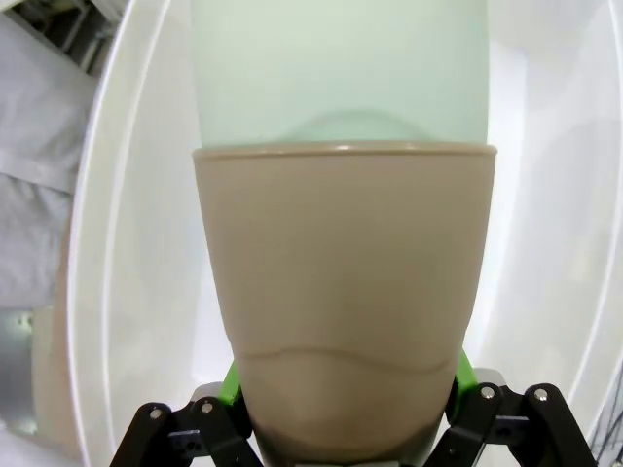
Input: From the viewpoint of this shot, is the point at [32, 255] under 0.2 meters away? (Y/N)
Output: N
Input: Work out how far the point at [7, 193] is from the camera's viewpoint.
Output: ~0.383 meters
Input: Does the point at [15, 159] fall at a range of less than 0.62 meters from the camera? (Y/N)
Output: Y
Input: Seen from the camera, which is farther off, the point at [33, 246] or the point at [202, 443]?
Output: The point at [33, 246]
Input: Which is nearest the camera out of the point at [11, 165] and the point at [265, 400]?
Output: The point at [265, 400]
